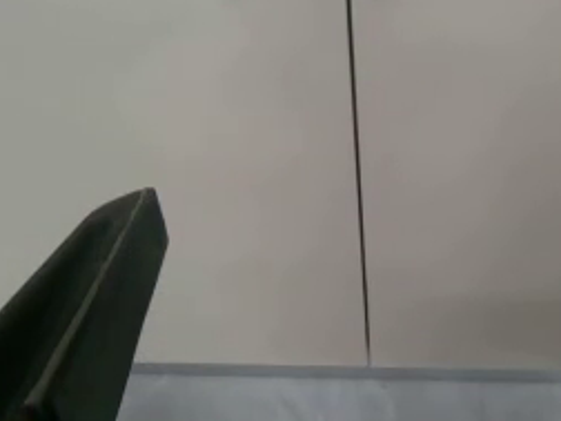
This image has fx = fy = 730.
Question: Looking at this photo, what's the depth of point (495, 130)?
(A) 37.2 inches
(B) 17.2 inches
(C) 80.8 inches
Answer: B

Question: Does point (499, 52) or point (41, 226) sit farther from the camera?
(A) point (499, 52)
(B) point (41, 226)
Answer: B

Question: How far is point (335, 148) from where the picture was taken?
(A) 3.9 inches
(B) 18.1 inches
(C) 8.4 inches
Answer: B

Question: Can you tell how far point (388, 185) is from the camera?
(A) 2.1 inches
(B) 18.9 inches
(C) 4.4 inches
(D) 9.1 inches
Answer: B

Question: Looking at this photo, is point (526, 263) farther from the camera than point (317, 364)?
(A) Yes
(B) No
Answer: B

